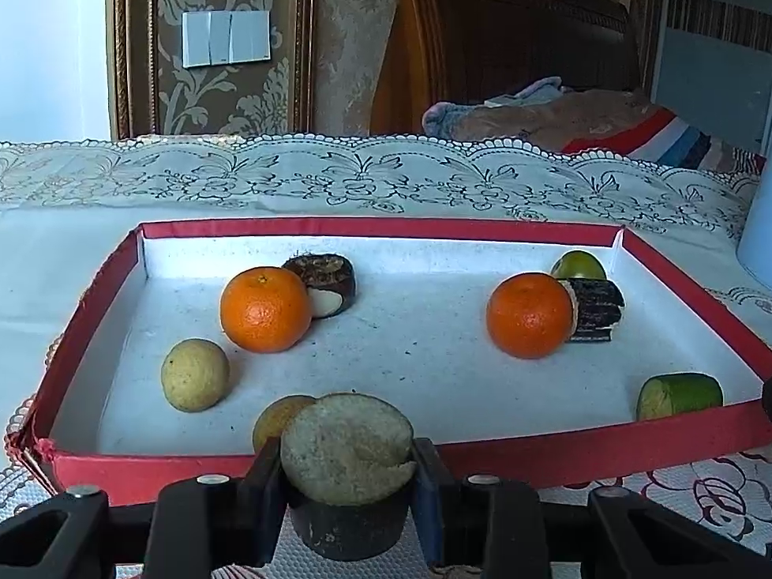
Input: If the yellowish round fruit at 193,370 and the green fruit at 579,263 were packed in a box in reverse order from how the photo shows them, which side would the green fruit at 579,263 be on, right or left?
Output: left
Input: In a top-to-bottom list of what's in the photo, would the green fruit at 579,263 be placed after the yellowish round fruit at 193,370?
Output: no
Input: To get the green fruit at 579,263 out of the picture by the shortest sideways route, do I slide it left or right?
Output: right
